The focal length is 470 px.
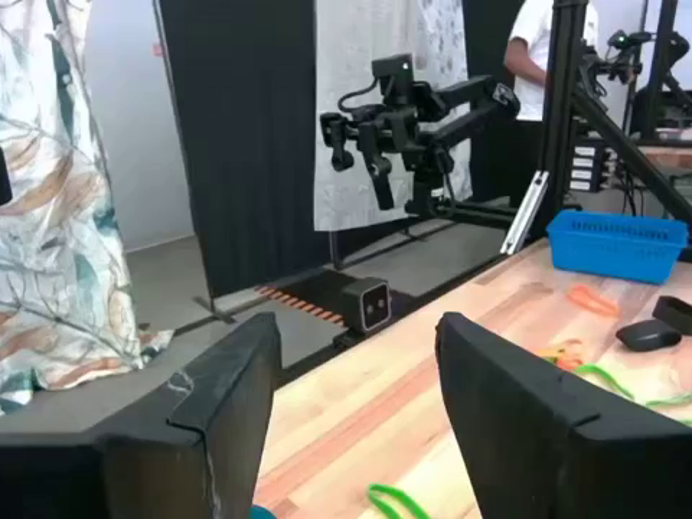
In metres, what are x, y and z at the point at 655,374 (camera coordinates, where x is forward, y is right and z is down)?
(0.418, 0.268, 0.099)

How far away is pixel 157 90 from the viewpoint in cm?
246.8

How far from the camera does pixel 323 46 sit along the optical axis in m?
2.444

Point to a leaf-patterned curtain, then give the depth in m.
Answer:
(20,274), 1.321 m

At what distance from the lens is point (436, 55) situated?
314.6cm

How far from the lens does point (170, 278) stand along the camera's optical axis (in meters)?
2.422

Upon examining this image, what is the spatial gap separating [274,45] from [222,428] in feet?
7.764

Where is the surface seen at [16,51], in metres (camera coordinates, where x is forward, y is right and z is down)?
(1.184, -0.877, -0.555)

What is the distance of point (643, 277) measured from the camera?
600 millimetres

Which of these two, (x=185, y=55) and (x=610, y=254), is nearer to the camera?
(x=610, y=254)

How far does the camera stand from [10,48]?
1173 millimetres

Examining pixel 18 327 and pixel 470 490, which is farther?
pixel 18 327

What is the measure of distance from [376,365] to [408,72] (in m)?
0.562

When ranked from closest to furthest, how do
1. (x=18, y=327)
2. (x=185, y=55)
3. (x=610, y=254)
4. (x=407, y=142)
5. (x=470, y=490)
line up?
(x=470, y=490), (x=610, y=254), (x=407, y=142), (x=18, y=327), (x=185, y=55)

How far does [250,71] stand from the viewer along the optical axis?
2.098 m

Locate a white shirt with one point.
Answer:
(535, 42)

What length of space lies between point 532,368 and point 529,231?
755mm

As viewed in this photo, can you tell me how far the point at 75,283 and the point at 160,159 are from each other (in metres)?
1.304

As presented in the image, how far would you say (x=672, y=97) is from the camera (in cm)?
160.4
